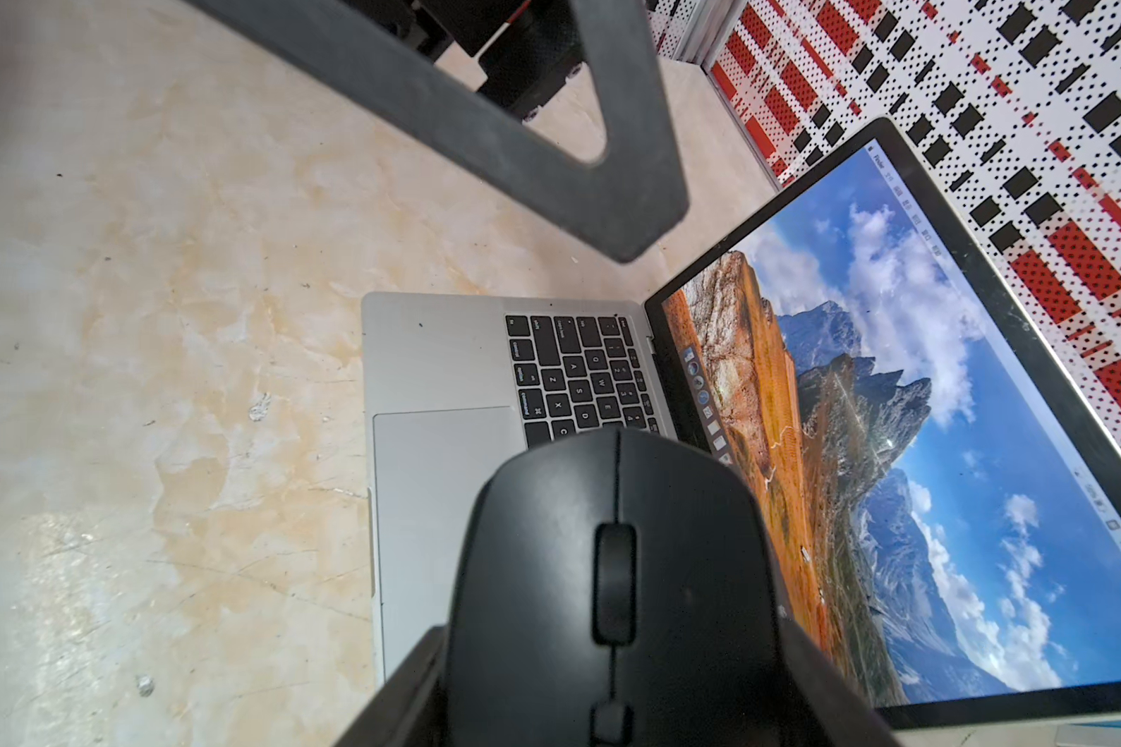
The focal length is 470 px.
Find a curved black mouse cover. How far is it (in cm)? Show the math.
Location: (612, 648)
Opposite edges: (449, 623), (776, 623)
Apparent size = 776 − 449 = 327 px
Physical size ≈ 5.2 cm
Distance from the camera = focal length × physical size ÷ apparent size = 470 × 5.2 ÷ 327 = 7.5 cm
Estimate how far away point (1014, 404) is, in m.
0.228
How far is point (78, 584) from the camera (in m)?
0.205
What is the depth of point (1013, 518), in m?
0.223
